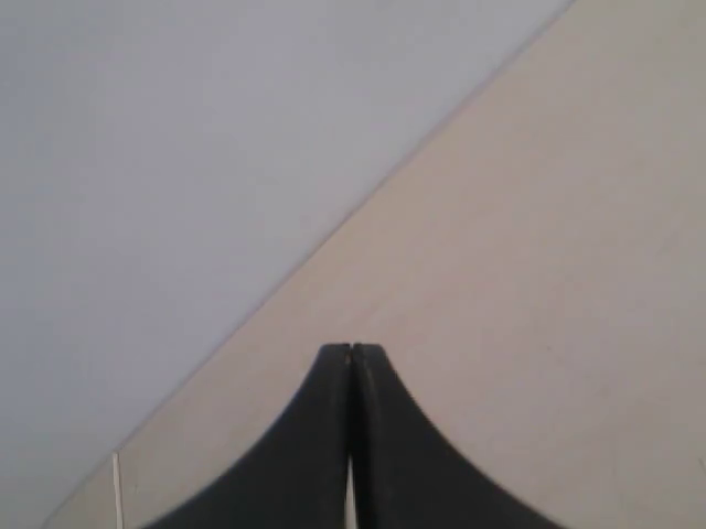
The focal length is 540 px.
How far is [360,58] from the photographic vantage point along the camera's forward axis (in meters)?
0.39

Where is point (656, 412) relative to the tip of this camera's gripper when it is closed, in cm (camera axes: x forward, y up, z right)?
(16.6, -5.8, 15.8)

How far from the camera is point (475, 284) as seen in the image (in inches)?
15.36

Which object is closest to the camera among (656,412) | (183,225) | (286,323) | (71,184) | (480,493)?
(480,493)

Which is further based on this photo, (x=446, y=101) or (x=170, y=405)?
(x=170, y=405)

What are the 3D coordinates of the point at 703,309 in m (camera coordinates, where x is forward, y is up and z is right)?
(0.291, -0.037, 0.187)

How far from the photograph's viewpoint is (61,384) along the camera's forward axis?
505 mm

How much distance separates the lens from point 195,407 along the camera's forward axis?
55.1 cm

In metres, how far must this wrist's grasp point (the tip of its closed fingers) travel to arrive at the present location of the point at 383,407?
0.03

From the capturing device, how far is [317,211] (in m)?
0.48

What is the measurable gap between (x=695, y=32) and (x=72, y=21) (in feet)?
1.27

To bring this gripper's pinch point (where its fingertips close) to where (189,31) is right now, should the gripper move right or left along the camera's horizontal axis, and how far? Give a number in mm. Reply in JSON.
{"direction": "left", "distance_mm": 101}

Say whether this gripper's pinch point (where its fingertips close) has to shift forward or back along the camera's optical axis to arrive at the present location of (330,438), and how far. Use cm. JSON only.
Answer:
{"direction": "back", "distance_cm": 4.0}

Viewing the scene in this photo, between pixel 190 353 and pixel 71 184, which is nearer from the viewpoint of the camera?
pixel 71 184

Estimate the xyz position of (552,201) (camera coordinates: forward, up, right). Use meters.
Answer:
(0.378, 0.027, 0.139)

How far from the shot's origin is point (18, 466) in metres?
0.56

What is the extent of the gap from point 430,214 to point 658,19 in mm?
209

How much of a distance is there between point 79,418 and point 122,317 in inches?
5.88

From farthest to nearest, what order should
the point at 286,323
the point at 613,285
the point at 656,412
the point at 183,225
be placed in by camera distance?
the point at 286,323
the point at 183,225
the point at 613,285
the point at 656,412

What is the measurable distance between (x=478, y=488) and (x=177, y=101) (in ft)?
1.13

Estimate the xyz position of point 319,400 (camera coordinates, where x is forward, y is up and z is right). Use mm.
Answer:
(90, -27, -5)

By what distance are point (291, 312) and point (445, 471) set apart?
44.6cm

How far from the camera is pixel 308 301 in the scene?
19.74 inches

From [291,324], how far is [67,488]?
361 mm

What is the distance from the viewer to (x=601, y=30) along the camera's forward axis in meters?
0.41

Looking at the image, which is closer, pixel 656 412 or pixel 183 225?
pixel 656 412

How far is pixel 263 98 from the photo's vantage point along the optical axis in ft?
1.27
